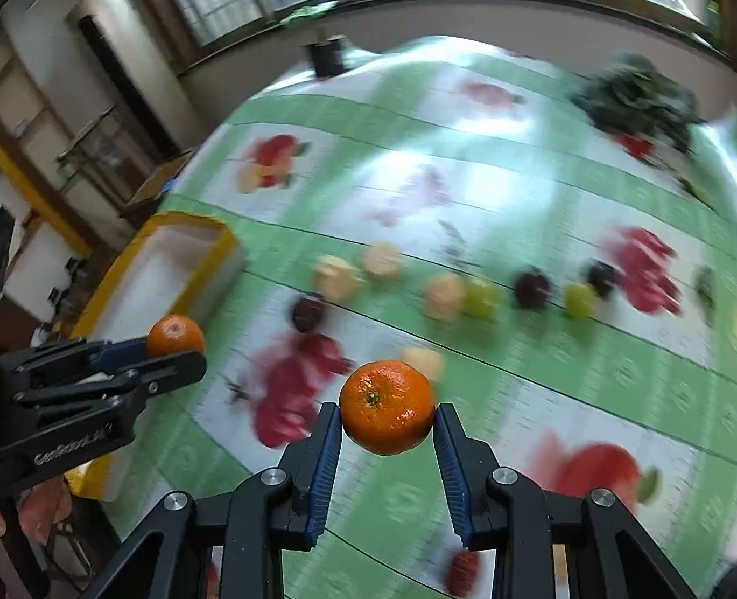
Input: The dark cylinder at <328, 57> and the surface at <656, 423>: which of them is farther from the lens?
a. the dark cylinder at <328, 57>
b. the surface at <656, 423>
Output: a
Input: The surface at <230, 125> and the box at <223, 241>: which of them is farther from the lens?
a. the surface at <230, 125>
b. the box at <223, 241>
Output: a
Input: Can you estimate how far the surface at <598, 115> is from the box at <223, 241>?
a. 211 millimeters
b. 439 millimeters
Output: b
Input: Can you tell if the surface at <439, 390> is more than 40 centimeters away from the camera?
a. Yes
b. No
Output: b
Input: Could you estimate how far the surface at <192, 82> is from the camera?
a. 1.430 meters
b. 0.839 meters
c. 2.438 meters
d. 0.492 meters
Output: a
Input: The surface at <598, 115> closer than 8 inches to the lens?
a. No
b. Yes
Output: a
